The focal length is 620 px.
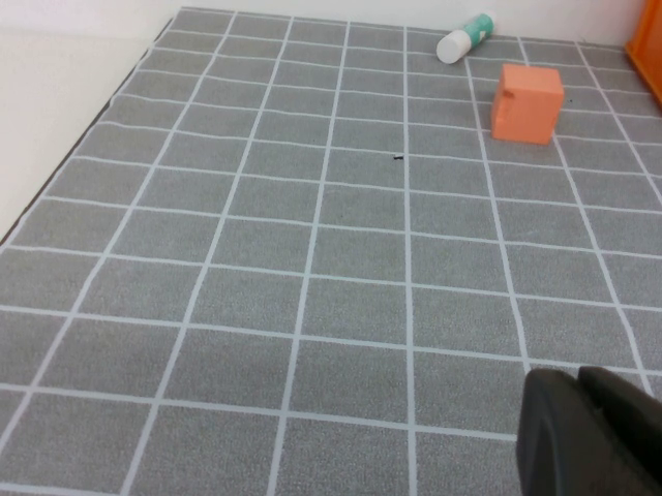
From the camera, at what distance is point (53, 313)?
0.922 feet

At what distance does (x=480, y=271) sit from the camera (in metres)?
0.315

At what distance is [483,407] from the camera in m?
0.252

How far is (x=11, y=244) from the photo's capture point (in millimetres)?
315

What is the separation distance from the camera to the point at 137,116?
42.0cm

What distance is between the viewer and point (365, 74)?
48.7 cm

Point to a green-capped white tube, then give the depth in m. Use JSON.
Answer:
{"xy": [464, 38], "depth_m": 0.502}

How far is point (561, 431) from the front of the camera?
0.291ft

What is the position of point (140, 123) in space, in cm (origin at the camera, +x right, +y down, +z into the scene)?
(-12.8, -8.4, 41.3)

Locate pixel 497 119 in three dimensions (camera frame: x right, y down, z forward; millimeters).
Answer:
(108, -87, 410)

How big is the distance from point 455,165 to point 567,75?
6.94 inches

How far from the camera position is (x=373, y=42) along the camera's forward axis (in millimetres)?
534

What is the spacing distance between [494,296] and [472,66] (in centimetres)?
26.8

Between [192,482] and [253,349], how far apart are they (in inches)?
2.51

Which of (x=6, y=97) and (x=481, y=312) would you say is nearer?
(x=481, y=312)

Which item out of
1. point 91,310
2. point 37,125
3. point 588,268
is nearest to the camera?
point 91,310

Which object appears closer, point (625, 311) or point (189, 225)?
point (625, 311)

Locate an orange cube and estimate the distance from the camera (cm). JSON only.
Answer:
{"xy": [528, 101], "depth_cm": 39.7}

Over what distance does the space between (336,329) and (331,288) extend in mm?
27
